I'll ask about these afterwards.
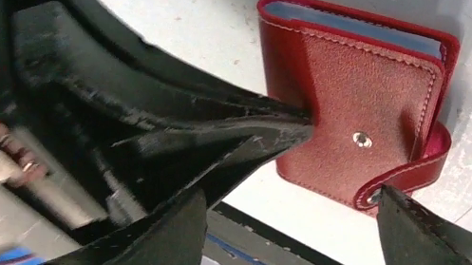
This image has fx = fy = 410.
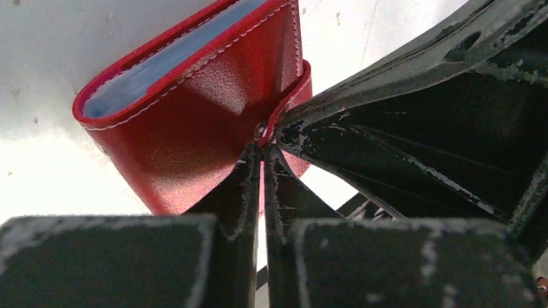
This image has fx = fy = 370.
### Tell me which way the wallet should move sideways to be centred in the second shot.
right

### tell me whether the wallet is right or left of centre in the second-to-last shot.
right

